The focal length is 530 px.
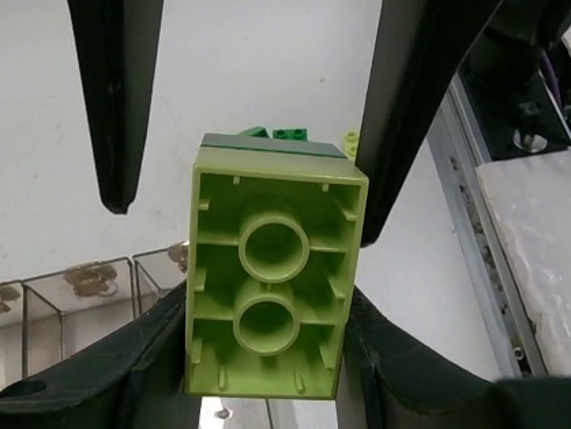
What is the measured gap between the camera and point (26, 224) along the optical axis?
1.596ft

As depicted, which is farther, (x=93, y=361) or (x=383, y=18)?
(x=383, y=18)

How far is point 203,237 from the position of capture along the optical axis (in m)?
0.10

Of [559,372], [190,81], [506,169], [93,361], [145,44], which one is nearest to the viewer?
[93,361]

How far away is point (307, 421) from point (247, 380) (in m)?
0.30

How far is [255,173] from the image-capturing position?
0.314 ft

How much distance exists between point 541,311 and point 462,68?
0.25 metres

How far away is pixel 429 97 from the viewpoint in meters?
0.10

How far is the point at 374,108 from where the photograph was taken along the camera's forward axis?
0.382 ft

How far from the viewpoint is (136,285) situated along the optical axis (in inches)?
16.40

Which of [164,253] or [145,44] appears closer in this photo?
[145,44]

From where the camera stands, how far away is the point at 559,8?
16.10 inches

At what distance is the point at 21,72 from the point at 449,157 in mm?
458

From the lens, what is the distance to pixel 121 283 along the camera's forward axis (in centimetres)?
42.2

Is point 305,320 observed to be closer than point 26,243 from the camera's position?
Yes

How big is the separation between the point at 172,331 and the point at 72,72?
1.789 feet

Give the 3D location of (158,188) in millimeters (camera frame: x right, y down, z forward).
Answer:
(-117, -24, 494)

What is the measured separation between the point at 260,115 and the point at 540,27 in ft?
0.83

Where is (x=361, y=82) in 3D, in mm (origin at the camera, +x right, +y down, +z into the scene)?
(76, -132, 537)

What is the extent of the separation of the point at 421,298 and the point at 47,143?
38.7 centimetres

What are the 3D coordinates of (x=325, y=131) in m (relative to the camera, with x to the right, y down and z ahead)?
(0.038, -0.079, 0.510)

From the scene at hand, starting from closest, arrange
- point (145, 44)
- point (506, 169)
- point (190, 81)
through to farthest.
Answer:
1. point (145, 44)
2. point (506, 169)
3. point (190, 81)

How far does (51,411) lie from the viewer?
5.4 cm
